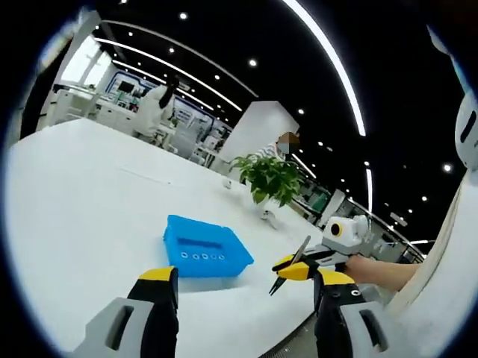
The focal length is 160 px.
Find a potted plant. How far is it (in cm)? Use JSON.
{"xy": [274, 178], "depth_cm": 75.1}
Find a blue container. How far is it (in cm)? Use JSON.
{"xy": [203, 249], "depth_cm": 33.0}
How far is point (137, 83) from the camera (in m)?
3.158
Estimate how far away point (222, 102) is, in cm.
438.6
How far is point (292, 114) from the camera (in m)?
3.338
